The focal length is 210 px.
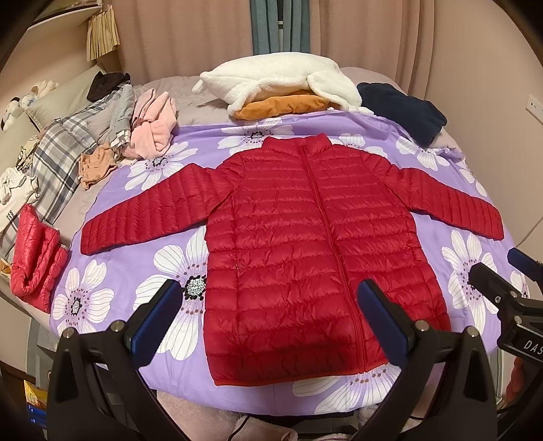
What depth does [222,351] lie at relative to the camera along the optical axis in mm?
243

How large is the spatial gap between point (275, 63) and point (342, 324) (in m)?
0.724

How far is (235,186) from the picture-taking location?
44.1 centimetres

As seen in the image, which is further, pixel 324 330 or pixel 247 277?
pixel 247 277

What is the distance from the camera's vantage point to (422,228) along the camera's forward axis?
1.209 feet

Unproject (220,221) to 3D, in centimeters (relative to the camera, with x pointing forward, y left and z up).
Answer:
(38.7, 9.8, 0.1)

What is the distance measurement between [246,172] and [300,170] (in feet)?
0.418

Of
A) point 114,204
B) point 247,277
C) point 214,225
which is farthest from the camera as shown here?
point 114,204

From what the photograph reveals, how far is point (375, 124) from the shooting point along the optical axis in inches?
22.43

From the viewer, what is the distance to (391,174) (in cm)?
45.0

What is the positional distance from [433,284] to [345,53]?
1.396 m

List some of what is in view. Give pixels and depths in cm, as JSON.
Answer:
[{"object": "navy garment", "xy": [404, 108], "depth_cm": 52.4}, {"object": "white fleece garment", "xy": [272, 81], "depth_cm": 54.8}]

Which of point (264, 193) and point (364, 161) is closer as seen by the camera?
point (264, 193)

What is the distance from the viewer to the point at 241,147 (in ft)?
1.948

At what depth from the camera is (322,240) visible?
1.112 ft

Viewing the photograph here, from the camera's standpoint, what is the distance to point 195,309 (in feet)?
0.987

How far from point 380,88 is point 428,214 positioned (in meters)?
0.487

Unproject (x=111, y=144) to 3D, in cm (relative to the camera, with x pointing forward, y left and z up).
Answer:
(54.9, 58.4, 28.2)
